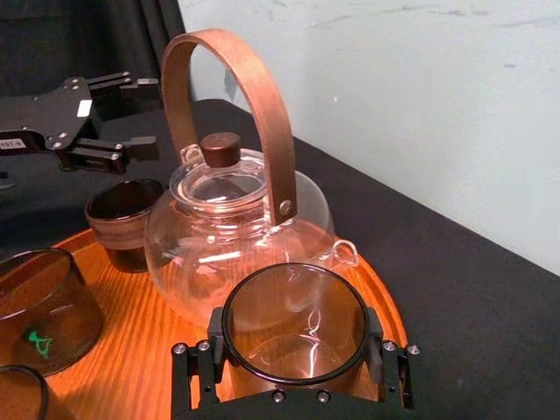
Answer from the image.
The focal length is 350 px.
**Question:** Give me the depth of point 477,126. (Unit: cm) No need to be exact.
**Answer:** 31 centimetres.

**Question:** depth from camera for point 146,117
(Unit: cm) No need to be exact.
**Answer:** Point 146,117 sits about 74 centimetres away.

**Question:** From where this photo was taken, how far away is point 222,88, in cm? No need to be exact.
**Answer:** Maybe 81 centimetres.

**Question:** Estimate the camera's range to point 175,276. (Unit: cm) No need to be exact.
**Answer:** Estimated at 23 centimetres.

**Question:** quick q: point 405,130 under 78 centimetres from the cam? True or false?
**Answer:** True.

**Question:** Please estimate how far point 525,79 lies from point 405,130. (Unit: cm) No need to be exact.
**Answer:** 13 centimetres or so.

